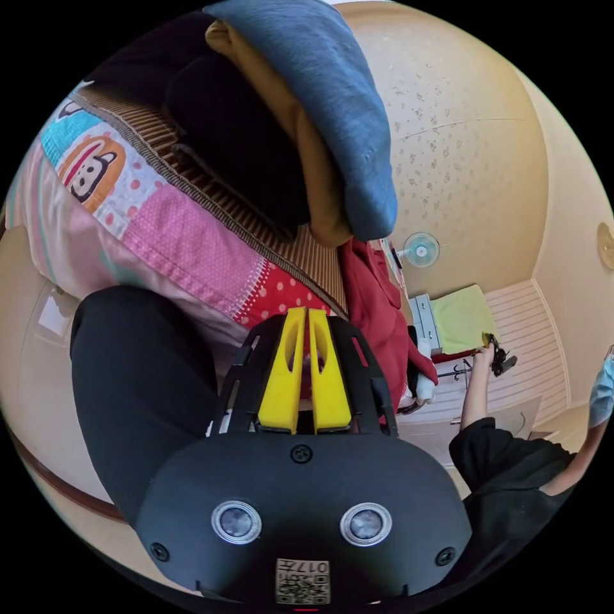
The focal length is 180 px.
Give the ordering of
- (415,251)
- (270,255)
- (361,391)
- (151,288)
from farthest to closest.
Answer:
(415,251) > (270,255) > (151,288) > (361,391)

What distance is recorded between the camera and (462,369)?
1.918m

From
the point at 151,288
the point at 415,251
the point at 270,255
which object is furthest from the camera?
the point at 415,251

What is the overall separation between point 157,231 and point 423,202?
211.6 centimetres

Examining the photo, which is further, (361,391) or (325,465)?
(361,391)

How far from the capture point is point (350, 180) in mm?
104

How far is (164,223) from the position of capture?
0.338 feet

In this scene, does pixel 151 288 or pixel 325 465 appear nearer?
pixel 325 465

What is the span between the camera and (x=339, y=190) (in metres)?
0.130

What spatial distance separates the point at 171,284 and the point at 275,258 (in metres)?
0.109

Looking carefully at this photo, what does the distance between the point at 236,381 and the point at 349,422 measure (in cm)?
5.1

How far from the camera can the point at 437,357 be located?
2.208 metres

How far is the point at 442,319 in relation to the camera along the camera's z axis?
2.219m

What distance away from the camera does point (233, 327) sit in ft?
0.578

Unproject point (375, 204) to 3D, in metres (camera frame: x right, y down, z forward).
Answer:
(0.053, -0.088, 0.125)

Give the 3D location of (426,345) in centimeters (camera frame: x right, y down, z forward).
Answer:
(64.4, 17.7, 86.4)

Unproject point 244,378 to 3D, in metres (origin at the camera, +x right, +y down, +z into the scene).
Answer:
(-0.029, 0.029, 0.074)

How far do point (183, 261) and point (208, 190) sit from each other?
81mm

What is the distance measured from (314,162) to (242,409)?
0.526 feet

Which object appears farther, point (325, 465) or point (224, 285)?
point (224, 285)

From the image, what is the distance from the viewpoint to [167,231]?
0.106 metres

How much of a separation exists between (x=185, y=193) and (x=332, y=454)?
202mm

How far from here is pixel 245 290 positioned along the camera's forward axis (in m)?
0.160
